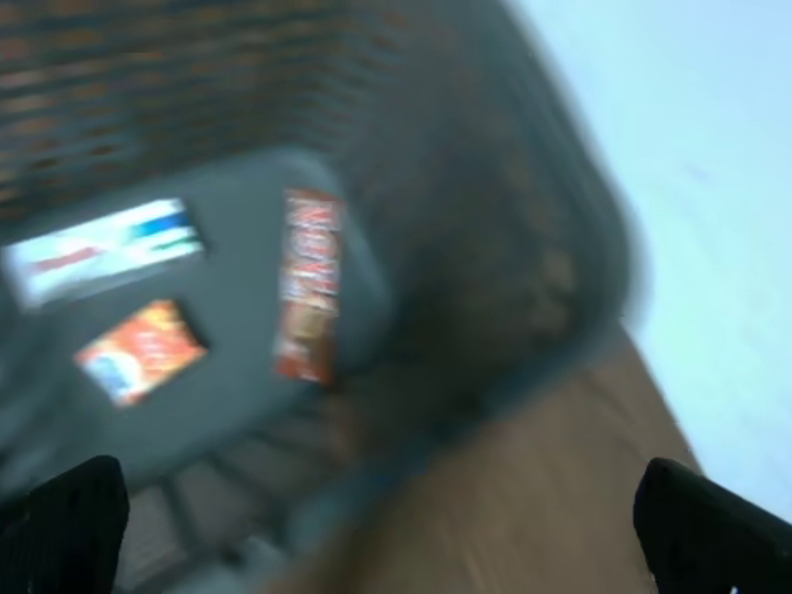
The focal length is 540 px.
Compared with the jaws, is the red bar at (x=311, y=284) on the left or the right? Left
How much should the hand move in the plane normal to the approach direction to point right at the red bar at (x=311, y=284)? Left 5.8 cm, down 12.8 cm
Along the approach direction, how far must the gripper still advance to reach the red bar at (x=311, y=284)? Approx. 36.4 cm
